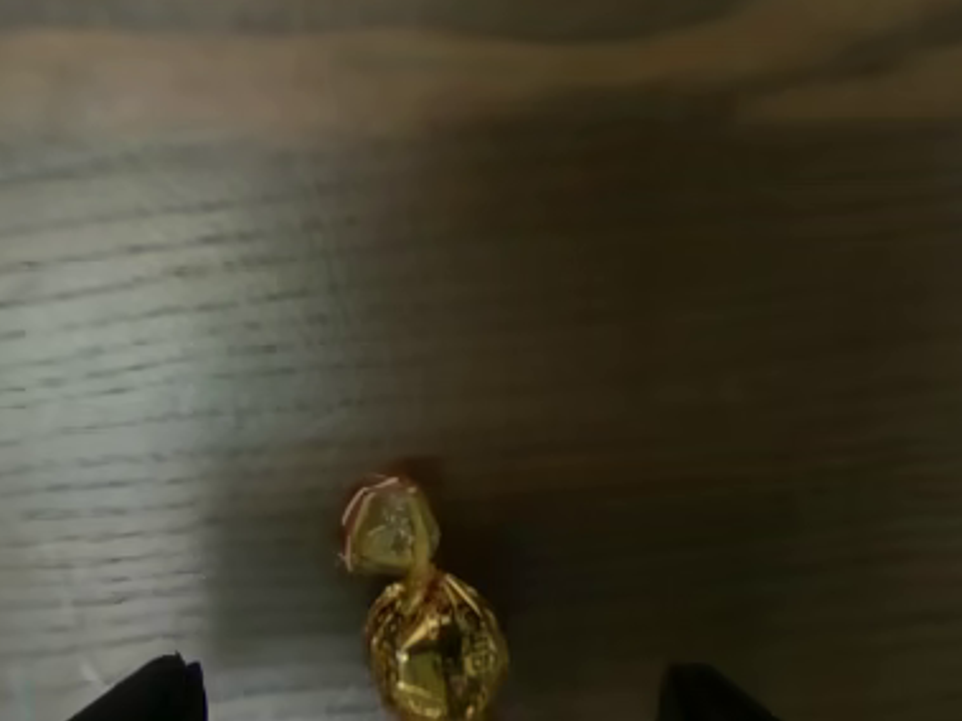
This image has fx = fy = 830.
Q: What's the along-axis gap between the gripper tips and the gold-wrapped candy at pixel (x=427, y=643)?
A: 0.7 in
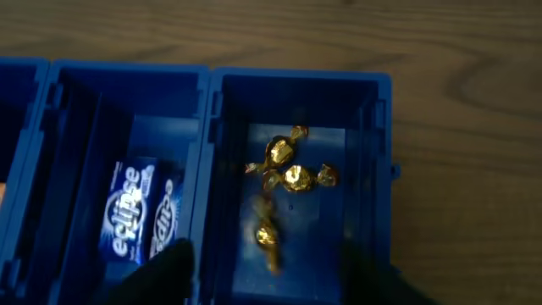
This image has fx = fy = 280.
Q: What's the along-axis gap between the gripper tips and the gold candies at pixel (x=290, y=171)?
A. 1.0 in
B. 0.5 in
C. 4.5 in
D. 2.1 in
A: C
